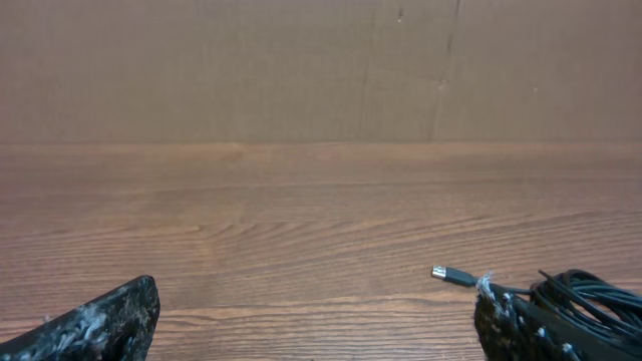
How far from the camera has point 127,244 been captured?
14.14 inches

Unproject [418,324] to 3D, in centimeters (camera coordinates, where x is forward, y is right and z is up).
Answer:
(28.6, 8.5, -12.6)

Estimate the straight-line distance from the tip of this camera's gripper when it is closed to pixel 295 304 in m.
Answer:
0.221

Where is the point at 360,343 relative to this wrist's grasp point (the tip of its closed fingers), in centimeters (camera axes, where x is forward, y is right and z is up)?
(17.2, 3.3, -10.0)

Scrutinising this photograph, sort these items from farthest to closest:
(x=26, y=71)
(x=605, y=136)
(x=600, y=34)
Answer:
(x=605, y=136)
(x=600, y=34)
(x=26, y=71)

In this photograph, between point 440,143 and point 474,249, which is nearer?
point 474,249

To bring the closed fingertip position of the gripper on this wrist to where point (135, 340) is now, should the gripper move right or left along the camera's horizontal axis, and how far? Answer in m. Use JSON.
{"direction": "left", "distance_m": 0.047}

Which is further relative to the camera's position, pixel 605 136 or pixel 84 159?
pixel 605 136

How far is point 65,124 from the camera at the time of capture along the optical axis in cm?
55.8

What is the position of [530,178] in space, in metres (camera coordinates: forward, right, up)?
(0.529, 0.341, 0.004)

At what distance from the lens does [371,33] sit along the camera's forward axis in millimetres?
549

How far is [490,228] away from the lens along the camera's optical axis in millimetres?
411

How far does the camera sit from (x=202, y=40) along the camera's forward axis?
0.522 meters

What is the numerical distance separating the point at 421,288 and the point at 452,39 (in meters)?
0.454

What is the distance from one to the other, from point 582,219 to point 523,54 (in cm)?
32.9

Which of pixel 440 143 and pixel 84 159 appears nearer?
pixel 84 159

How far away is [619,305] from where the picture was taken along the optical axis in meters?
0.301

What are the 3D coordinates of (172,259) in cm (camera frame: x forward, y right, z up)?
(34.2, -15.8, -8.2)

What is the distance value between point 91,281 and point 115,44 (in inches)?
15.06

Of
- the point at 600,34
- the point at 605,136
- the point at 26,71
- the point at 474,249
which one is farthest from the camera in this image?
the point at 605,136

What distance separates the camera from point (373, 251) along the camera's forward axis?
365 millimetres

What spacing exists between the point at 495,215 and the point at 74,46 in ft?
2.204

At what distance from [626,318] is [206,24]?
2.067ft

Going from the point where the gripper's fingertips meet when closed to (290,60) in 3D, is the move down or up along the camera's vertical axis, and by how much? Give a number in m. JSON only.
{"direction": "up", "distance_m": 0.239}

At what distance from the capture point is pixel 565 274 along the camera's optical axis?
320mm

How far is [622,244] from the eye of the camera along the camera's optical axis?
0.393m

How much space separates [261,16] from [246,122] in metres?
0.179
